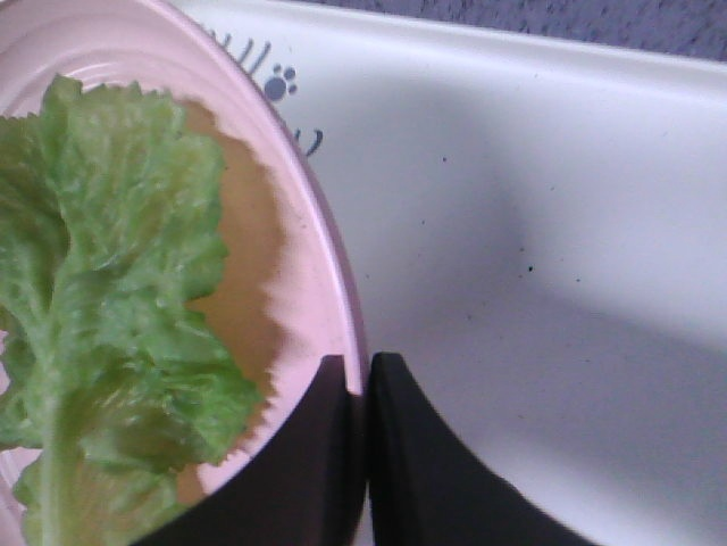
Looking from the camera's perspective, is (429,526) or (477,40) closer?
(429,526)

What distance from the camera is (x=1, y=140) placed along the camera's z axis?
15.3cm

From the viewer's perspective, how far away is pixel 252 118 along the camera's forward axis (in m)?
0.13

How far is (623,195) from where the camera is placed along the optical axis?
198 millimetres

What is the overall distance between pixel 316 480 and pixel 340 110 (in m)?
0.21

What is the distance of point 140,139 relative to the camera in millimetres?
142

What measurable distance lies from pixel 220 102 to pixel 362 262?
11.6 centimetres

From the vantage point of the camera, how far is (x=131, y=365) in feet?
0.46

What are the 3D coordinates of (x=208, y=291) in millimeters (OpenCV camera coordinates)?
(-38, 9, 138)

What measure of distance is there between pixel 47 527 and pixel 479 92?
20.6cm

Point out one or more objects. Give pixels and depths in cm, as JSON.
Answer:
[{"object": "tray", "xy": [545, 228], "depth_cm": 20.8}, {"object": "leaf", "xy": [115, 296], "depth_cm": 14.1}]

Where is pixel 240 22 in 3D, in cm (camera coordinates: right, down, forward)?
(-6.6, -12.5, 30.2)

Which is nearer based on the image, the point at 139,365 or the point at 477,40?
the point at 139,365

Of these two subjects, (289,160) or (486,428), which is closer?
(289,160)

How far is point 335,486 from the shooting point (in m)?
0.08

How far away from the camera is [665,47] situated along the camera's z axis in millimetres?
202

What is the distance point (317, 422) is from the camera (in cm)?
8.7

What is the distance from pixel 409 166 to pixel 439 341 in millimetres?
75
